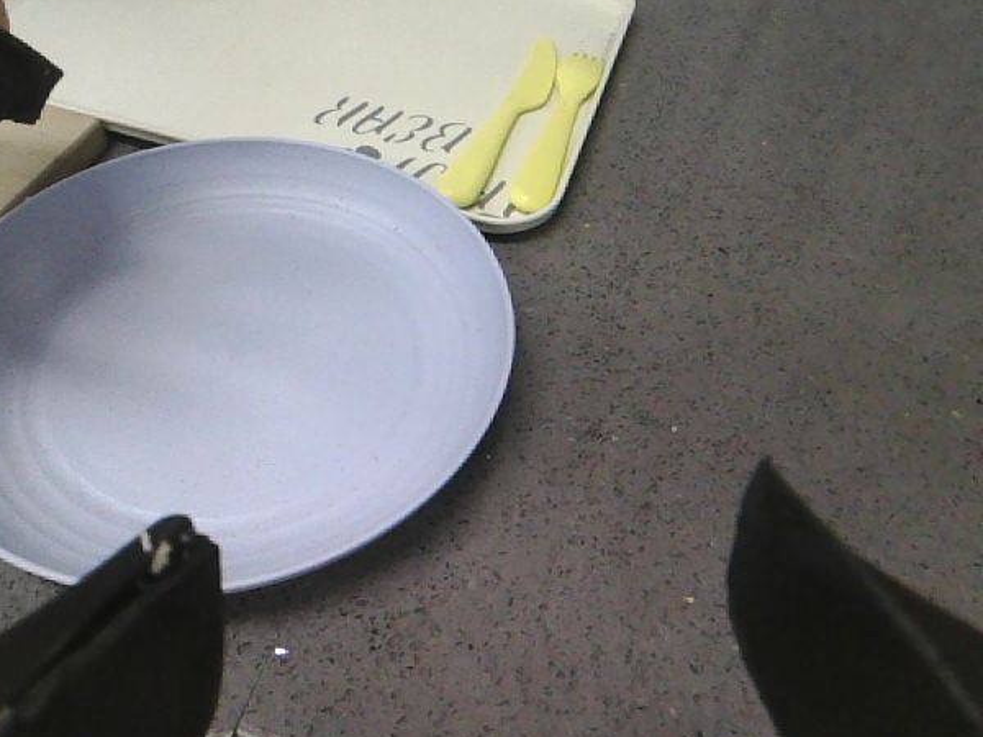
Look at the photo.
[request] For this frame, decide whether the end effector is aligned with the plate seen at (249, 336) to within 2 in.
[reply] no
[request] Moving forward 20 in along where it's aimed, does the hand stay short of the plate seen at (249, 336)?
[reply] no
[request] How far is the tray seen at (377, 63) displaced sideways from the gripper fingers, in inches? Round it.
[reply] left 2 in
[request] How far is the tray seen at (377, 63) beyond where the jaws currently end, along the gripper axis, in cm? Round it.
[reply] 41 cm
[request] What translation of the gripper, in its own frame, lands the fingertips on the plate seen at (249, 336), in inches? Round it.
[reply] left 4 in, down 2 in, forward 9 in
